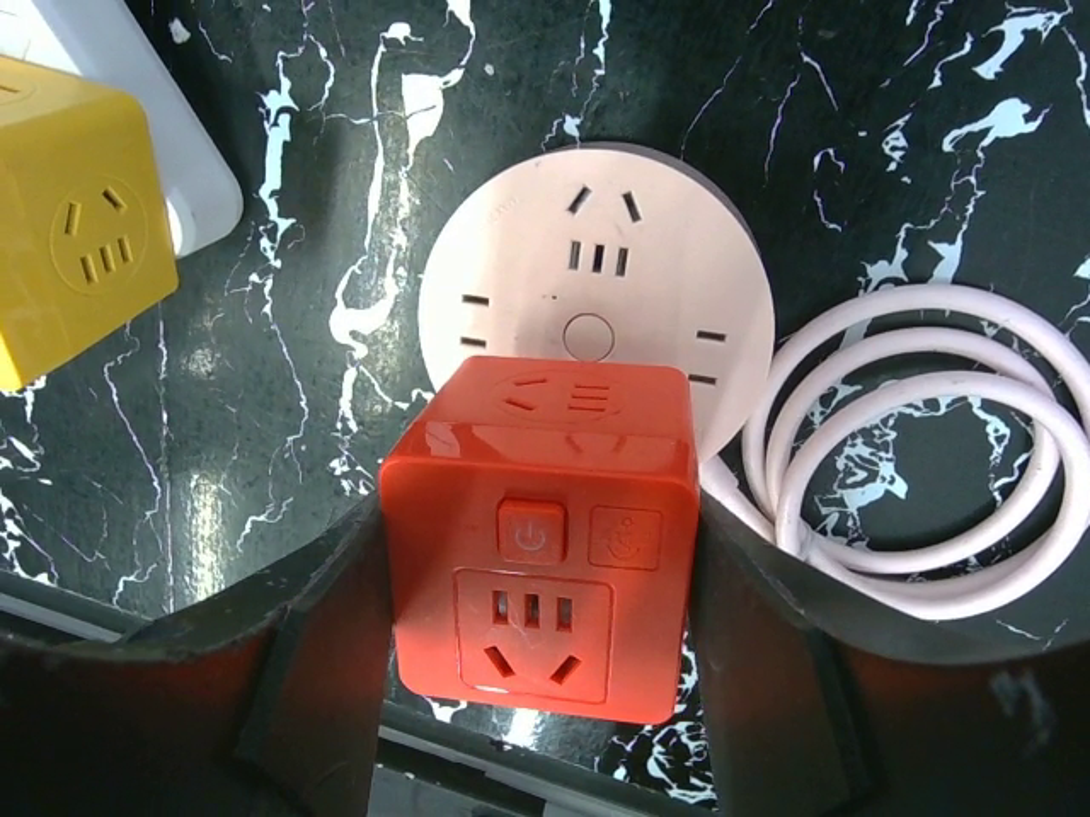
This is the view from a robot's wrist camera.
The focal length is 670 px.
**Question:** How far is the red plug cube at <539, 492> to the yellow cube at <86, 230> (inches)?
**Answer:** Approximately 5.5 in.

**Question:** What's the red plug cube at <539, 492>'s width (inches)?
**Answer:** About 2.2 in, judging by the image.

**Question:** Please compare the red plug cube at <539, 492> and the yellow cube at <86, 230> and say which is nearer to the camera.
**Answer:** The red plug cube is closer.

